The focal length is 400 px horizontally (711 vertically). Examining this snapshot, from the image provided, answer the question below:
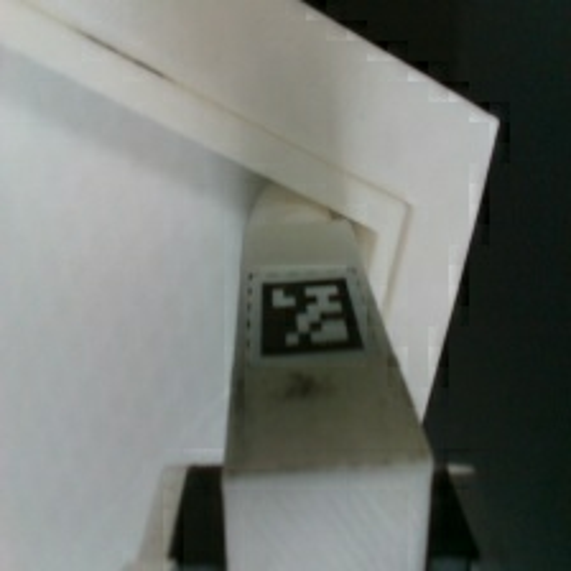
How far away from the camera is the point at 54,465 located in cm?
15.4

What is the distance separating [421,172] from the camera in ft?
0.386

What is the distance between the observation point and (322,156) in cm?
11.3

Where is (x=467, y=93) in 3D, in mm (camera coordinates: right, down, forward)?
(62, -37, 142)

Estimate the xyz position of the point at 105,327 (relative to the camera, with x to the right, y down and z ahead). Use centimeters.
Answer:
(-6.6, 0.9, 14.4)

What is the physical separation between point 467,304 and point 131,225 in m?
0.127

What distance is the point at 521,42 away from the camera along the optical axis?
14.0 centimetres

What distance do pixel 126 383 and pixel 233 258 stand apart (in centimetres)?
4.8

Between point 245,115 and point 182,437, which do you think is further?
point 182,437

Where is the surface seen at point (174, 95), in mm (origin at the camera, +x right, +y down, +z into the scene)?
(-30, -27, 106)

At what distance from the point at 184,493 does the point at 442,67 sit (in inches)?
4.54

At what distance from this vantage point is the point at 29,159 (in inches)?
5.11

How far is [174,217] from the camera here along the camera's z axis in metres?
0.139

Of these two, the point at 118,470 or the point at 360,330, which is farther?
the point at 118,470

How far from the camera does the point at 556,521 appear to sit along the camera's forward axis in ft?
0.618

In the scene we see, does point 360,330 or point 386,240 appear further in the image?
point 386,240

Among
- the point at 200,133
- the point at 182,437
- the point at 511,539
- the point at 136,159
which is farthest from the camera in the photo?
the point at 511,539

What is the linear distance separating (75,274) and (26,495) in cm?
5.8

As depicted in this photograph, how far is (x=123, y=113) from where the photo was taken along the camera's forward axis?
0.130 meters

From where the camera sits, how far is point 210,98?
107mm

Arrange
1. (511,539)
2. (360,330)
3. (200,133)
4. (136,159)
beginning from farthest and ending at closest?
(511,539) > (136,159) > (200,133) > (360,330)

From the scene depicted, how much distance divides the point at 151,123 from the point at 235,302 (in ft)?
0.147
